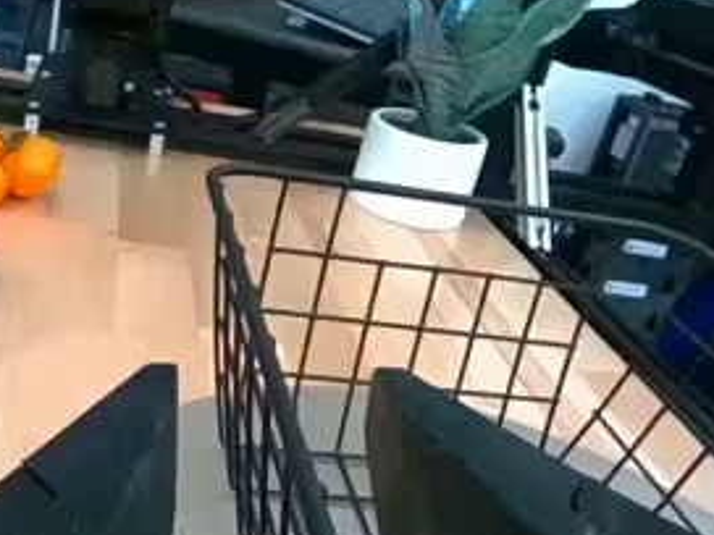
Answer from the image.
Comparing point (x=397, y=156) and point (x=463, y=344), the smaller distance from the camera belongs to point (x=463, y=344).
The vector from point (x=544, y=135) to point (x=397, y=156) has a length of 0.169 meters.
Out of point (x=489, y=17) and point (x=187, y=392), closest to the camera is point (x=187, y=392).
